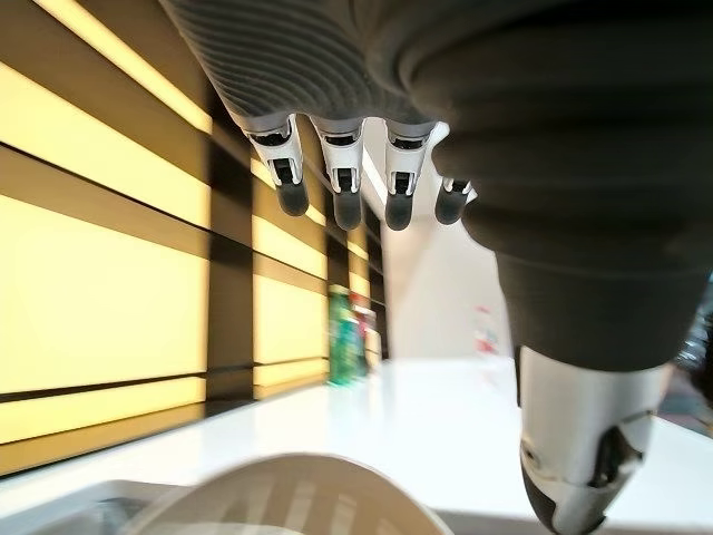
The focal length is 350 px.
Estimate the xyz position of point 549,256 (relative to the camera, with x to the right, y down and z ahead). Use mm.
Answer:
(35, -6, 65)

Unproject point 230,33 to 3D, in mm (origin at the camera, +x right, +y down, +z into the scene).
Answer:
(-30, -56, 77)

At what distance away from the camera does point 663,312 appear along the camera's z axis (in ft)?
0.212

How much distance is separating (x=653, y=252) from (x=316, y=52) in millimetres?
77

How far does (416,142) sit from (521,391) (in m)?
0.111

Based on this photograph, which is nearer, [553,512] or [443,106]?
[443,106]

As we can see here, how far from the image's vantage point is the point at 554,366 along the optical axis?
0.082 m

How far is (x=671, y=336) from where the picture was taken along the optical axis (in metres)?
0.068

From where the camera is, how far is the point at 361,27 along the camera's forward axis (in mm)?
65

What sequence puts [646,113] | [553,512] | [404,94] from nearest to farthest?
[646,113]
[404,94]
[553,512]

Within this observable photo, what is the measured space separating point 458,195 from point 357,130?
67 millimetres

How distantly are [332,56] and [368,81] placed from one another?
0.011 metres

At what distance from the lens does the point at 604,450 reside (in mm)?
85

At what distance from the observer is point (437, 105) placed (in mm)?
65

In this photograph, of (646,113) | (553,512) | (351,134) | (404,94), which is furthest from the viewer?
(351,134)

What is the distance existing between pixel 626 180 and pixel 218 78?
0.096 m

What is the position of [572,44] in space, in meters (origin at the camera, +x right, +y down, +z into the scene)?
(0.028, -0.033, 0.048)

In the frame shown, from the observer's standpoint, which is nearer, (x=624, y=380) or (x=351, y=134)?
(x=624, y=380)

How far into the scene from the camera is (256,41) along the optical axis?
0.255ft

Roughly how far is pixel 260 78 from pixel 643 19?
3.13 inches

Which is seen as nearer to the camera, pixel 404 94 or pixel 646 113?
pixel 646 113

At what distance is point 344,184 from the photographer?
0.187 m

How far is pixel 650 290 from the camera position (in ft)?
0.204
